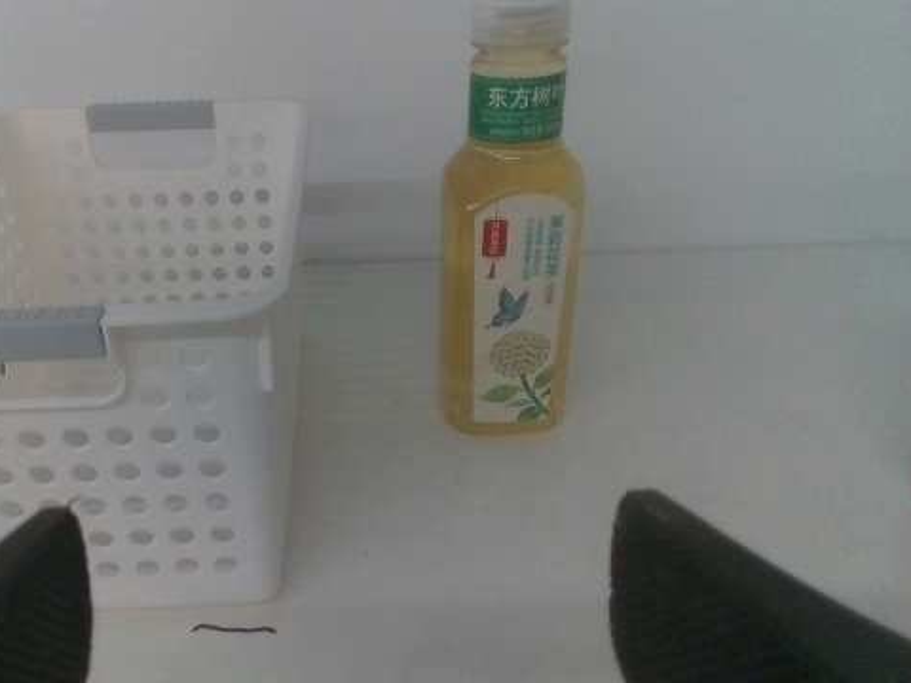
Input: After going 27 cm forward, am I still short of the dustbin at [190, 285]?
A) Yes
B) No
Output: A) Yes
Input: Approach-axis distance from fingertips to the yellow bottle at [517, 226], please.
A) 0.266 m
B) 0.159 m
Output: A) 0.266 m
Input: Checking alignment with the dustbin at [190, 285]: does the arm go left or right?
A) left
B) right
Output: A) left
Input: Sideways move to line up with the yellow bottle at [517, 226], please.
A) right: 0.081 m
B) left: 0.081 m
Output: A) right: 0.081 m
